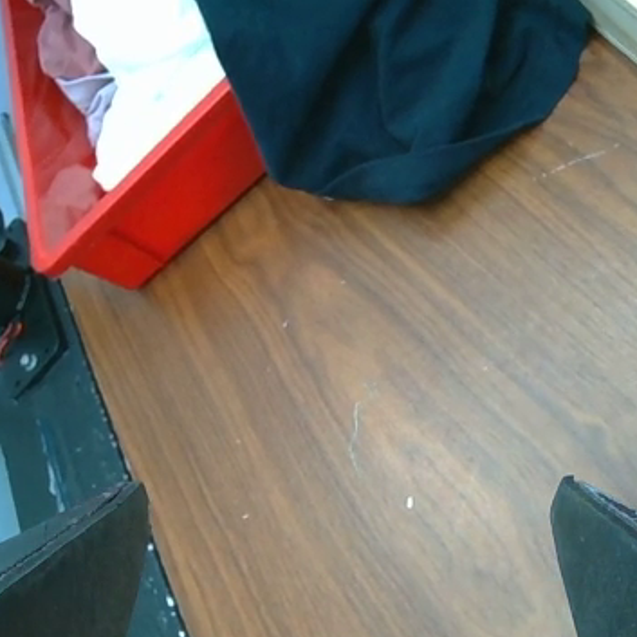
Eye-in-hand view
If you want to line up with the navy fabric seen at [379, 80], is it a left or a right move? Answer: right
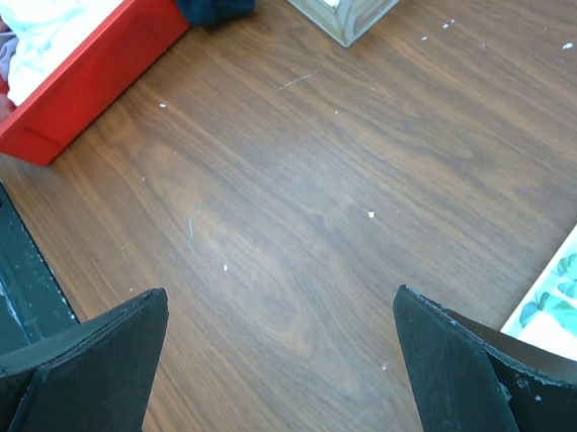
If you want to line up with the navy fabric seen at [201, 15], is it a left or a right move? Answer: left
